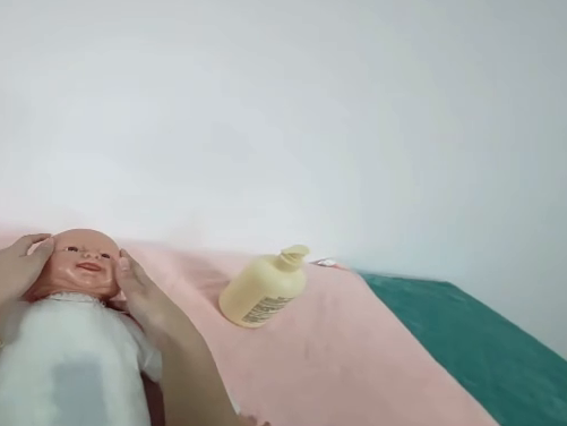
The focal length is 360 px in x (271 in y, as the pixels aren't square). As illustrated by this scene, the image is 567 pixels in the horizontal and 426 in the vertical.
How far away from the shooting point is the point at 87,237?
0.398m

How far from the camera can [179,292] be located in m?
0.528

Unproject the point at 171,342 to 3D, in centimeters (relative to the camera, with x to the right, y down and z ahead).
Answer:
(-10.0, 15.5, 33.1)

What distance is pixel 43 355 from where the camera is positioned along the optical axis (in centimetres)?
27.2

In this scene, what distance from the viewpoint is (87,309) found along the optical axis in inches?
13.28

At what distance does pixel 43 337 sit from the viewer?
0.931 feet

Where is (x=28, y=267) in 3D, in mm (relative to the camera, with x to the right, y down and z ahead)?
(-234, 74, 292)

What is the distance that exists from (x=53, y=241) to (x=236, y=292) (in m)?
0.267

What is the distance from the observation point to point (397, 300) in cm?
83.6

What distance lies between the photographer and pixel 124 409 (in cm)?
29.5

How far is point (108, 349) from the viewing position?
319mm

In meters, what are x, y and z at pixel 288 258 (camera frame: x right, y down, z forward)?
(0.001, 0.071, 0.479)

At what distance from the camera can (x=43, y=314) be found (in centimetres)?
30.1
